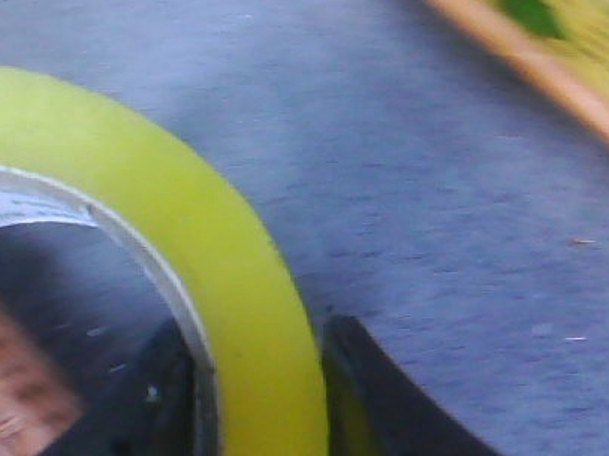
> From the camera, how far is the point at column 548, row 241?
0.291 m
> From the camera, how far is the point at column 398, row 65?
0.315 m
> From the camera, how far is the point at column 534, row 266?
0.290 m
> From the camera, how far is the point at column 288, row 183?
0.311 m
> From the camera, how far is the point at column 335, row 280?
0.299 m
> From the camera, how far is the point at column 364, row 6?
0.324 m
